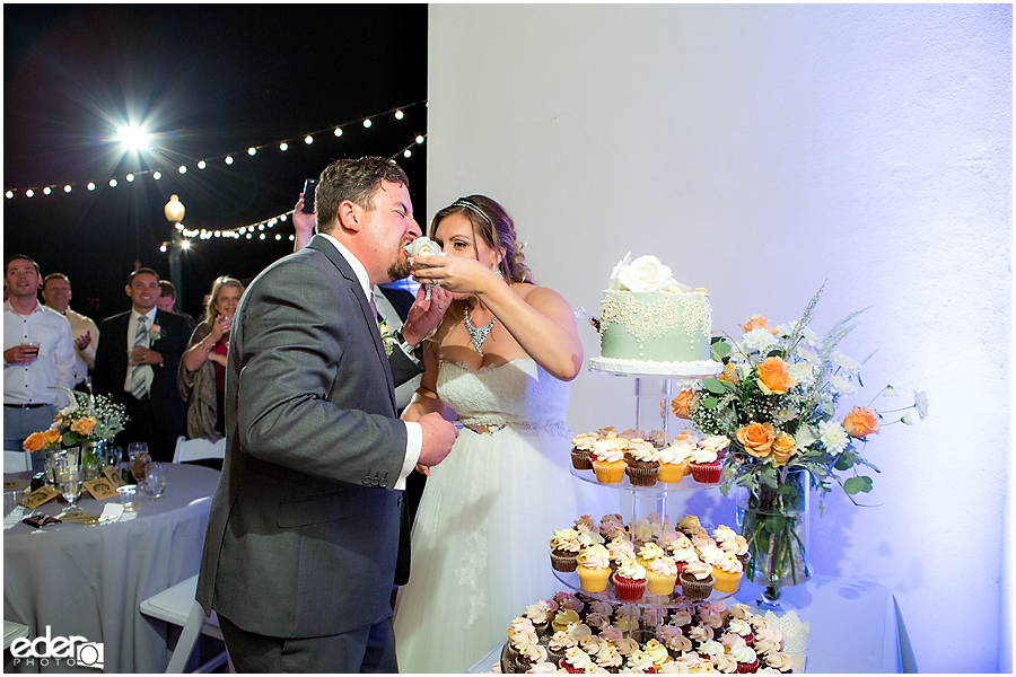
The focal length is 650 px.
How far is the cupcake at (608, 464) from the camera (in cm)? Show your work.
Edge pixels: (608, 439), (608, 484)
Real size ≈ 11.0 cm
Apparent size = 484 - 439 = 45 px
Depth = focal length · real size / apparent size = 650 · 11.0 / 45 = 158.9 cm
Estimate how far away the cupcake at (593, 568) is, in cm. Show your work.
Edge pixels: (594, 544), (594, 592)
Real size ≈ 11.2 cm
Apparent size = 592 - 544 = 48 px
Depth = focal length · real size / apparent size = 650 · 11.2 / 48 = 151.7 cm
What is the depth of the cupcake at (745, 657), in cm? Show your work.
Edge pixels: (729, 654), (756, 654)
Real size ≈ 6.1 cm
Apparent size = 756 - 729 = 27 px
Depth = focal length · real size / apparent size = 650 · 6.1 / 27 = 146.9 cm
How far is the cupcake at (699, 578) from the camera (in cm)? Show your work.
Edge pixels: (696, 560), (696, 601)
Real size ≈ 9.4 cm
Apparent size = 601 - 560 = 41 px
Depth = focal length · real size / apparent size = 650 · 9.4 / 41 = 149.0 cm
